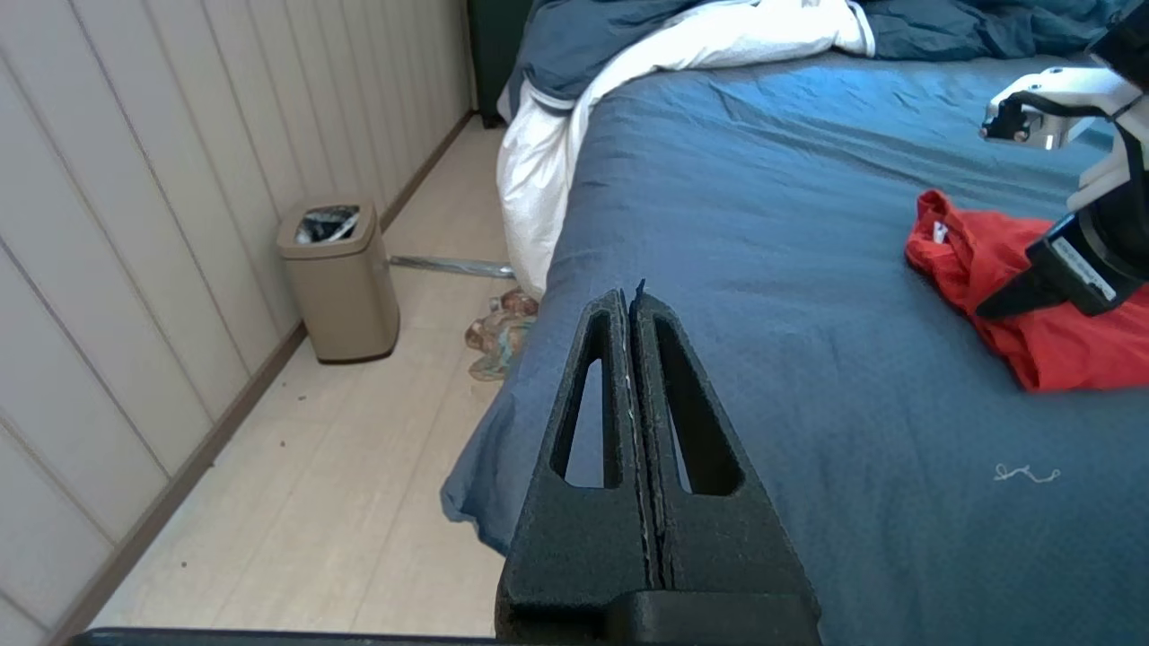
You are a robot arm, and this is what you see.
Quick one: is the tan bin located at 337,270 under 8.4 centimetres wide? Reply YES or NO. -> NO
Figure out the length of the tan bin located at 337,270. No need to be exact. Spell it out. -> Thirty-three centimetres
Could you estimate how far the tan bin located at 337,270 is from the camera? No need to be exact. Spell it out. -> One hundred seven centimetres
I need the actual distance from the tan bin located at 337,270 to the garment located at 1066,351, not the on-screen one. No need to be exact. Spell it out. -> One hundred three centimetres
